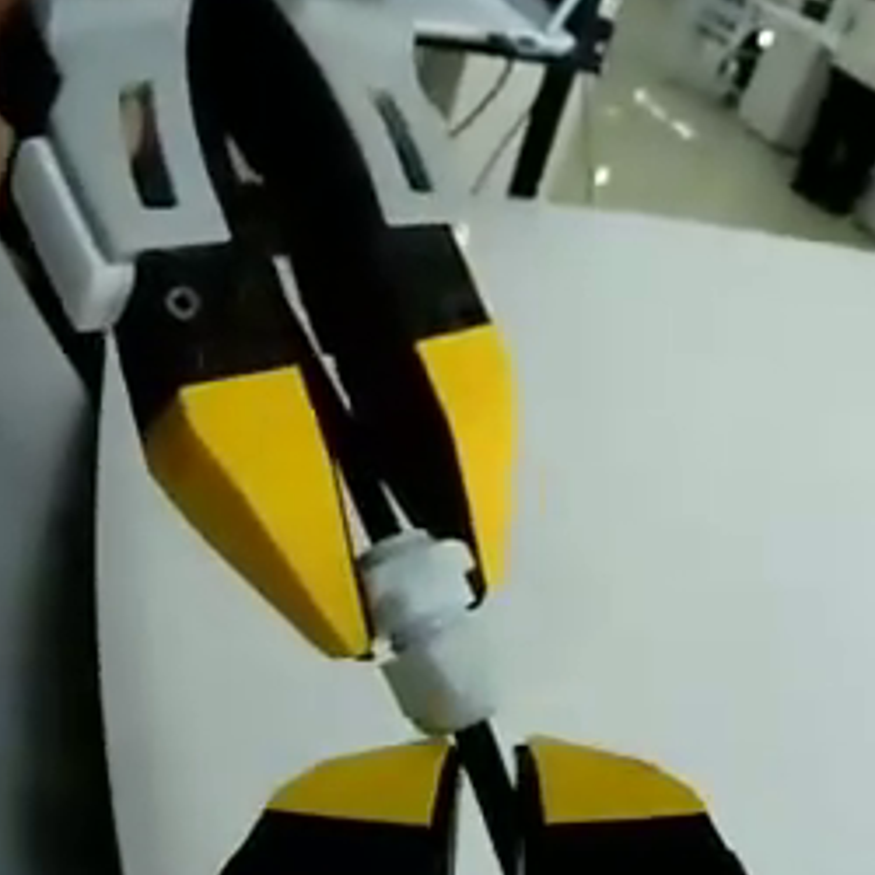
the gland_width (mm) = 16
the gland camera depth (mm) = 115
